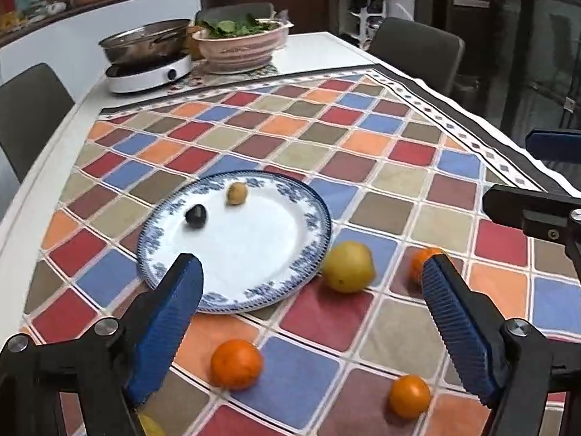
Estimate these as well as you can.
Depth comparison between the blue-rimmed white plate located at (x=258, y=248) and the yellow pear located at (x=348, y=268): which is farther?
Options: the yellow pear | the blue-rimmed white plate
the blue-rimmed white plate

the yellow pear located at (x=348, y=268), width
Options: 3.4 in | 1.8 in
1.8 in

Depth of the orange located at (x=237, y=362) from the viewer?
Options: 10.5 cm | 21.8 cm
21.8 cm

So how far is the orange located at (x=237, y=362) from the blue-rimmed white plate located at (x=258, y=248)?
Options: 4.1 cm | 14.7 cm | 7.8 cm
14.7 cm

